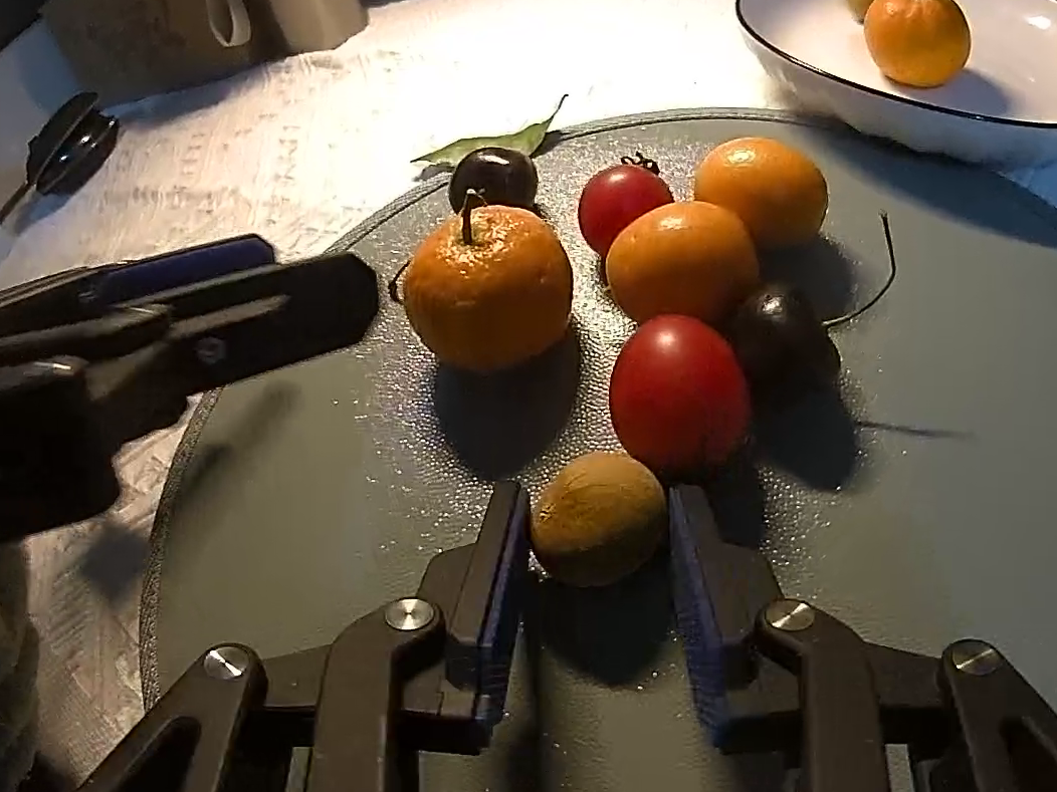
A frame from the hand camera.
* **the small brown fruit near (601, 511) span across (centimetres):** 2.7
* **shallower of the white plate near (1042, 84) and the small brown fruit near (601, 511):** small brown fruit
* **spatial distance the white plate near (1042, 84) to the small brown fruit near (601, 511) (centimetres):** 25.1
